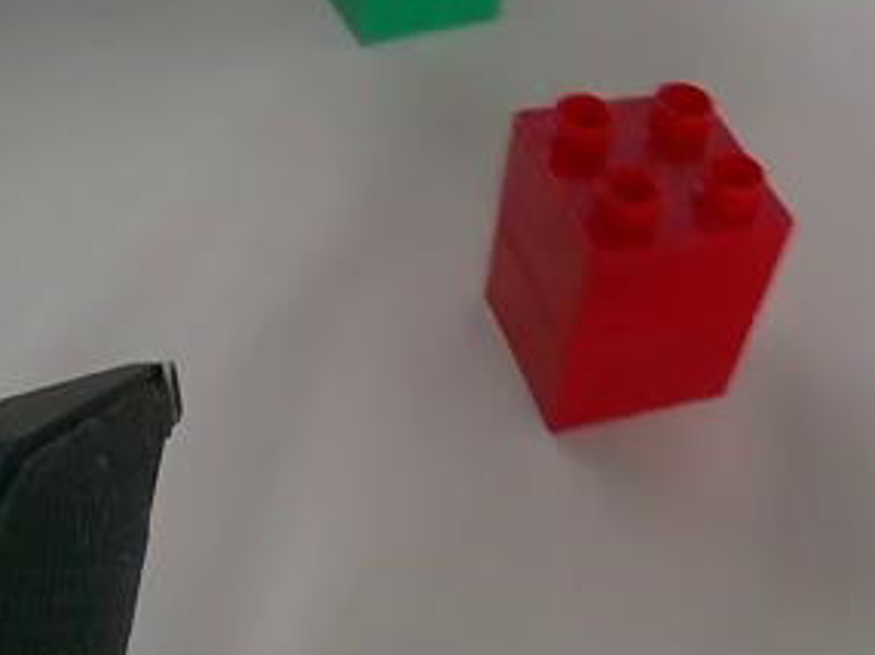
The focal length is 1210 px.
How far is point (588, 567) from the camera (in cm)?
16.1
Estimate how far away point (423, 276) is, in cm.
19.4
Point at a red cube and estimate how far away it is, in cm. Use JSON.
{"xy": [640, 231], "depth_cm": 15.9}
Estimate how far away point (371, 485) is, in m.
0.17
